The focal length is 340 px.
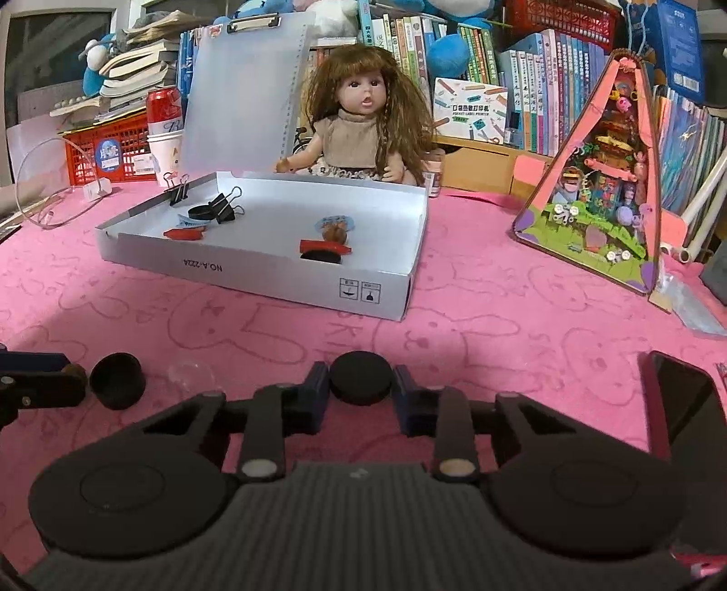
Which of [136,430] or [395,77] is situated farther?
[395,77]

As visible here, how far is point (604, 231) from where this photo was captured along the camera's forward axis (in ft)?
0.956

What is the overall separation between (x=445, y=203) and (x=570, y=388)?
34.8 cm

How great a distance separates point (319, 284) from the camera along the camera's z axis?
0.220m

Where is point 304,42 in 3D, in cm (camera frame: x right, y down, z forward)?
(-8.8, -38.7, 42.3)

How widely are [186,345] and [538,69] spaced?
58.6 centimetres

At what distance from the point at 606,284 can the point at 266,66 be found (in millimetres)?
562

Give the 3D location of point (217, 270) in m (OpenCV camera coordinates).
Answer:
(-0.105, -0.014, 0.234)

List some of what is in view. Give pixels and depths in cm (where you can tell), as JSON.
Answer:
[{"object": "black cap", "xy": [117, 379], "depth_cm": 14.5}, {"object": "phone", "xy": [681, 405]}, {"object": "black disc", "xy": [360, 378], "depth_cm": 16.7}]

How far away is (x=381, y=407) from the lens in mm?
162

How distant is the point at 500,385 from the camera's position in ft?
0.579

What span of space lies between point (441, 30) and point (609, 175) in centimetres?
38.8

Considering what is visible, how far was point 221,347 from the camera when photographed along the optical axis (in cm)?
19.1

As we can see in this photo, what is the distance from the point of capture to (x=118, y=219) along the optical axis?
28.2 centimetres

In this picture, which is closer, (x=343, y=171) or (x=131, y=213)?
(x=131, y=213)

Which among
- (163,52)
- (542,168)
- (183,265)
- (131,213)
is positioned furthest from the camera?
(163,52)

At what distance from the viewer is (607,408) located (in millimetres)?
156

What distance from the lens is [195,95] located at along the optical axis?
47.4cm
